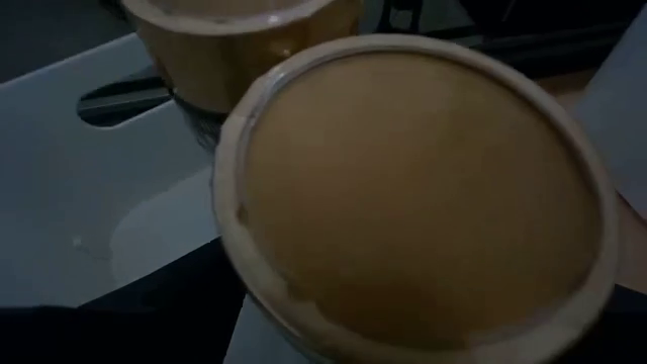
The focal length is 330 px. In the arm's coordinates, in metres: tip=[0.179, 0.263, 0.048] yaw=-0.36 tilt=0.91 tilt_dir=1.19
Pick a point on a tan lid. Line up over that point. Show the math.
Tan lid: at (425, 192)
Spot straight below the gripper: (355, 241)
Error right in the image ≈ 0.010 m
Error up in the image ≈ -0.007 m (measured parallel to the ground, though from here the point appears above the landing spot)
Image right, in the arm's axes = (cos(yaw), sin(yaw)) = (cos(-0.36), sin(-0.36)) = (0.936, -0.352)
Image up, in the arm's axes = (-sin(yaw), cos(yaw)) = (0.352, 0.936)
Move = error right * image right + error up * image up = 0.010 * (0.936, -0.352) + (-0.007) * (0.352, 0.936) = (0.007, -0.010) m
Goal = tip + move = (0.179, 0.263) + (0.007, -0.010) = (0.186, 0.253) m
Distance to move = sqrt(0.007^2 + (-0.010)^2) = 0.012 m
Lined up before the move (within 0.02 m)? 0.012 < 0.02, so yes
